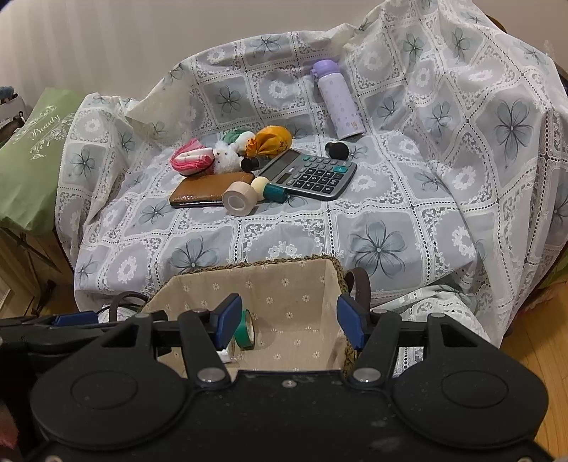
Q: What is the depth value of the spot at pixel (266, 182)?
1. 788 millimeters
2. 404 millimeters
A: 2
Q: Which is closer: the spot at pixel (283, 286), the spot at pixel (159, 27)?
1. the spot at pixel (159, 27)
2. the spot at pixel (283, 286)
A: 2
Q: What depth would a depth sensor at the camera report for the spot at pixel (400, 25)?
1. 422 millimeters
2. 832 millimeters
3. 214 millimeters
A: 1
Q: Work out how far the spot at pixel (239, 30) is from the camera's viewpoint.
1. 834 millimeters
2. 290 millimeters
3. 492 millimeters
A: 3
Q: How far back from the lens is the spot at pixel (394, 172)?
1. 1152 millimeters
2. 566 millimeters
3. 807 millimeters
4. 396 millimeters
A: 4
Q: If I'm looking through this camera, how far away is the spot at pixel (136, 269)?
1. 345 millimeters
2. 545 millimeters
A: 1
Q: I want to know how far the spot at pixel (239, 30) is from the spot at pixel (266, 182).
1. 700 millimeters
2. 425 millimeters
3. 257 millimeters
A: 2
